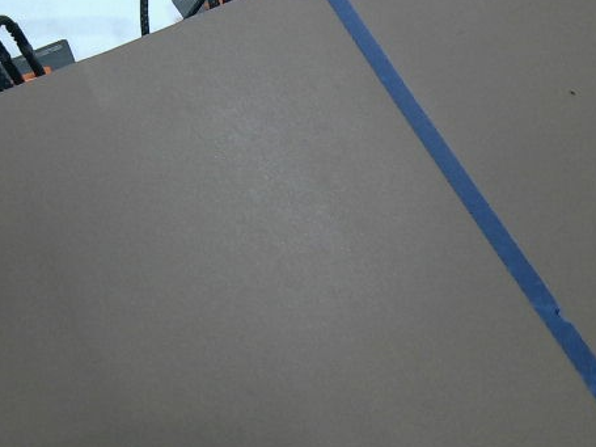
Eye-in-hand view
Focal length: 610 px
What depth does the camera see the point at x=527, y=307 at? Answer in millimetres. I'd say 259 millimetres.
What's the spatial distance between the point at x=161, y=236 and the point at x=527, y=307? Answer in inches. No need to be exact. Looks like 6 inches.
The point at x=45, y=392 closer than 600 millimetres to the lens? yes
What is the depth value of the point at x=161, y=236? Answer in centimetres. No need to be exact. Roughly 28 centimetres.
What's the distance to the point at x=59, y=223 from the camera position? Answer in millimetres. 282 millimetres from the camera.
